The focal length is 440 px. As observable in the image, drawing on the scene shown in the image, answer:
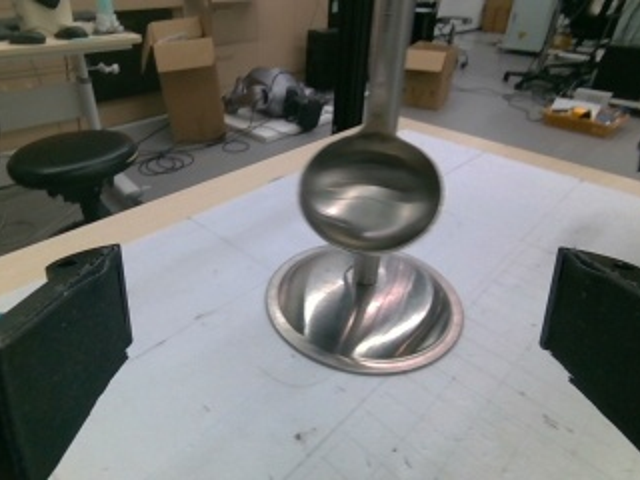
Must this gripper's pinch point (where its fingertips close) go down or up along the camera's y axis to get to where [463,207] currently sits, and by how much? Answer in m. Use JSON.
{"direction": "up", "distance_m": 0.043}

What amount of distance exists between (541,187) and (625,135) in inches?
102.57

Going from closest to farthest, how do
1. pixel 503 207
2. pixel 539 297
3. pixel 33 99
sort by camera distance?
pixel 539 297, pixel 503 207, pixel 33 99

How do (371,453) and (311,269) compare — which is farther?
(311,269)

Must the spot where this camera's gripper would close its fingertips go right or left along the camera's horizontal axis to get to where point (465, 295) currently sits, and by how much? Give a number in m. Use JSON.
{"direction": "right", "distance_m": 0.112}

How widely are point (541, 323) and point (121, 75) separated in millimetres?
2672

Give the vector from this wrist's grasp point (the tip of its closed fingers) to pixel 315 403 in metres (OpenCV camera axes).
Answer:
(-0.005, 0.090, 0.145)

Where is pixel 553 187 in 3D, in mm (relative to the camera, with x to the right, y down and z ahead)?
(275, -63, 530)

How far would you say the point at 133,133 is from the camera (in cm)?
244.4

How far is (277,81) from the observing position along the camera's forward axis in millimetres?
2502

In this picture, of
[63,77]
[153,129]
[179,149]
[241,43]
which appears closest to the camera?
[63,77]

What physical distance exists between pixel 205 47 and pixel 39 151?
1174mm

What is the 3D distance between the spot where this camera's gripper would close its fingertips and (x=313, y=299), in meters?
0.215

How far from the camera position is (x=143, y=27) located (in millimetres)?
2357

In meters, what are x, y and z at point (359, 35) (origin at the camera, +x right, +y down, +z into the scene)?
(0.153, -0.816, 1.735)

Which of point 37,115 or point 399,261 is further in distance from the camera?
point 37,115

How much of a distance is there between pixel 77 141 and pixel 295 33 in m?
2.323

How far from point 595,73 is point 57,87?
10.620 ft

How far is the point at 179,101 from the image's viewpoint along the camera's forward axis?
2171 millimetres

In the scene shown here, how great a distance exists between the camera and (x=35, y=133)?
7.242 ft

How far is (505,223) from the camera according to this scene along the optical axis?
453 millimetres

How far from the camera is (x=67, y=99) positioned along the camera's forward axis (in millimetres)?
1751

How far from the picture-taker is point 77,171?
39.97 inches

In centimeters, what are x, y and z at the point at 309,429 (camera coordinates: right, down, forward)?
(-0.7, 10.7, 24.4)

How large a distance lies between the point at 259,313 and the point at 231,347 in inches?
1.51

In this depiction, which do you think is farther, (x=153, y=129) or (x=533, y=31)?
(x=533, y=31)

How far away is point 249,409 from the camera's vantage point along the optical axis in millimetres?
252
